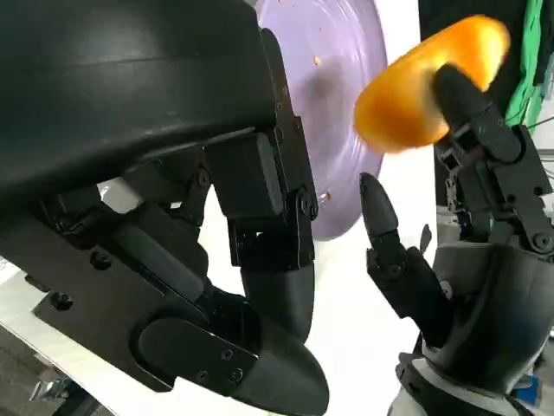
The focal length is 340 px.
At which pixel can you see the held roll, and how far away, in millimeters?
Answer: <425, 86>, 178 millimetres
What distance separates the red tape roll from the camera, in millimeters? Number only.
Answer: No red tape roll visible.
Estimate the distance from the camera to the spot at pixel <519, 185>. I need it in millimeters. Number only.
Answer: 157
